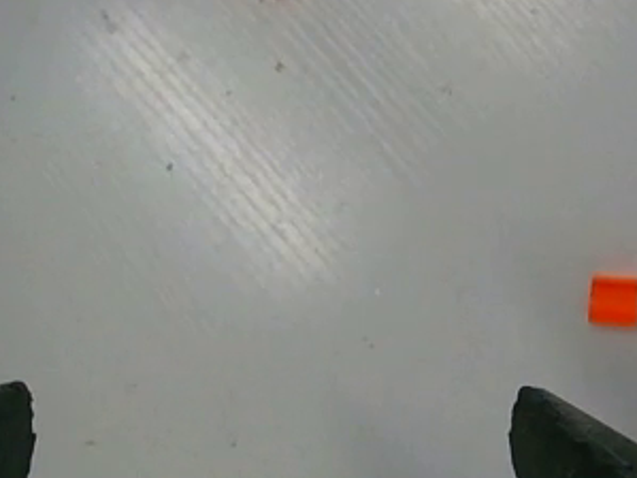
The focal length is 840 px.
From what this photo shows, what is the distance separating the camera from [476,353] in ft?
1.00

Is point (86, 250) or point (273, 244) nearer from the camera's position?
point (273, 244)

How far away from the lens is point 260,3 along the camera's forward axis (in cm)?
32.0

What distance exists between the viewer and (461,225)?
0.30m

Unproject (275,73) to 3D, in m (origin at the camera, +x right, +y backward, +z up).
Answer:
(-0.016, -0.320, 0.062)

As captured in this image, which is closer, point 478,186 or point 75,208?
point 478,186

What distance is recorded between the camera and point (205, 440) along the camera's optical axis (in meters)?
0.34

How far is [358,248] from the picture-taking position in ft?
1.03

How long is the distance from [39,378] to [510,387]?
0.20 meters

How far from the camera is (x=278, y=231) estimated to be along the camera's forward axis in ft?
1.06

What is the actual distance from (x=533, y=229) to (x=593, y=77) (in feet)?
0.18

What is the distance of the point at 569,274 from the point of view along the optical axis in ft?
0.96

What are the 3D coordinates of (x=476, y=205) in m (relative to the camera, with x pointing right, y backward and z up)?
(0.056, -0.301, 0.011)

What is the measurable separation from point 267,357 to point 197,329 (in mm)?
32

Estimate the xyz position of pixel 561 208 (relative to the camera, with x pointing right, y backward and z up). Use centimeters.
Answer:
(8.4, -29.2, 1.0)

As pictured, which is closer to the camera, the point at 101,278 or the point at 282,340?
the point at 282,340

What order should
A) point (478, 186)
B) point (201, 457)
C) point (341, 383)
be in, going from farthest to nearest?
point (201, 457)
point (341, 383)
point (478, 186)

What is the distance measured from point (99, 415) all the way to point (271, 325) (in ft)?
0.30

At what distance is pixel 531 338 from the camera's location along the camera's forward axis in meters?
0.30

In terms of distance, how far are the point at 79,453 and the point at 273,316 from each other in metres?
0.11

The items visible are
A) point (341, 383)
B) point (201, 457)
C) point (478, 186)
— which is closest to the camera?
point (478, 186)

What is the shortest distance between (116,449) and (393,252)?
149mm

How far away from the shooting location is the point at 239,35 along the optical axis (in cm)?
32.4
